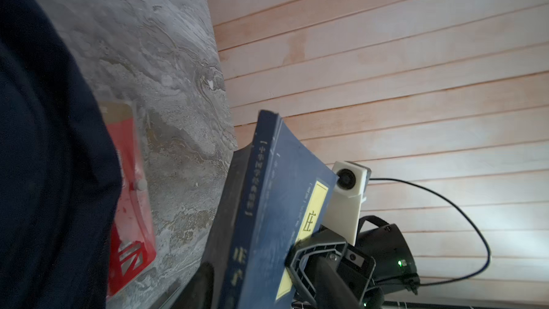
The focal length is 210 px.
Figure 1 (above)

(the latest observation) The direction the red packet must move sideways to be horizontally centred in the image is right.
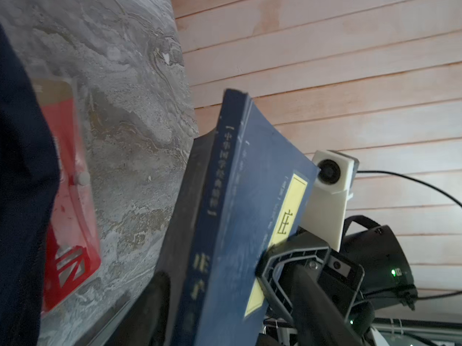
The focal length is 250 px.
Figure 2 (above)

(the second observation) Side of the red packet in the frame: left.
